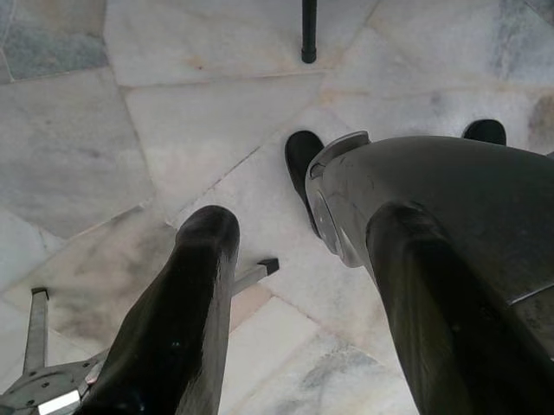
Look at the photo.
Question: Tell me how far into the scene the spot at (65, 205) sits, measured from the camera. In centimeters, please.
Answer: About 58.4 centimetres

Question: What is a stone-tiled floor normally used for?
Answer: It provides a hard, durable surface for people to walk on.

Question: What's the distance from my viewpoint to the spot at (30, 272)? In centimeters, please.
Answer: About 60.2 centimetres

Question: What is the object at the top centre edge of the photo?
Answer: A thin dark rod, like a leg

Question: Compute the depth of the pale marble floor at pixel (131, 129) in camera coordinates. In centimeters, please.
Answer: About 56.4 centimetres

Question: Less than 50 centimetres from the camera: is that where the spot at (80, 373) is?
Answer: Yep

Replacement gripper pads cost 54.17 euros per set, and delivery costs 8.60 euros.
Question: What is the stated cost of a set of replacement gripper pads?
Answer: 54.17 euros

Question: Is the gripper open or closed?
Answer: Open

